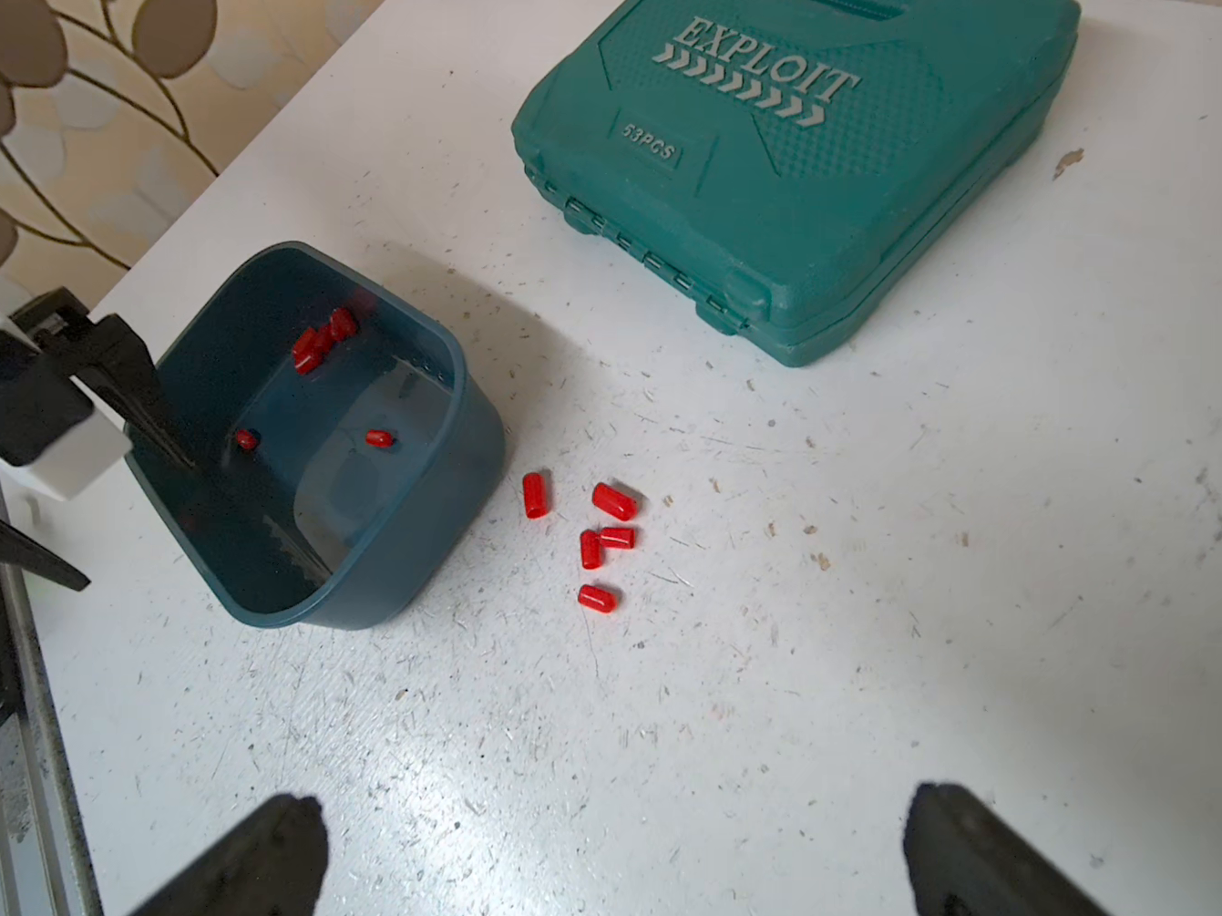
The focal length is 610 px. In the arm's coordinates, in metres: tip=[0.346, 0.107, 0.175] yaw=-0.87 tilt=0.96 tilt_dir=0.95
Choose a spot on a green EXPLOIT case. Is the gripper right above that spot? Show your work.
Green EXPLOIT case: pixel (791, 108)
Going straight down, the gripper lands at: (745, 816)
Offset right in the image ~ 0.055 m
Offset up in the image ~ 0.286 m
Image right, in the arm's axes = (cos(yaw), sin(yaw)) = (cos(-0.87), sin(-0.87)) = (0.645, -0.764)
Image up, in the arm's axes = (-sin(yaw), cos(yaw)) = (0.764, 0.645)
Move = offset right * image right + offset up * image up = 0.055 * (0.645, -0.764) + 0.286 * (0.764, 0.645) = (0.254, 0.142) m
New position = tip + move = (0.346, 0.107) + (0.254, 0.142) = (0.600, 0.249) m
Distance to move = sqrt(0.254**2 + 0.142**2) = 0.291 m
Lined up (within 0.02 m)? 0.291 >= 0.02, so no
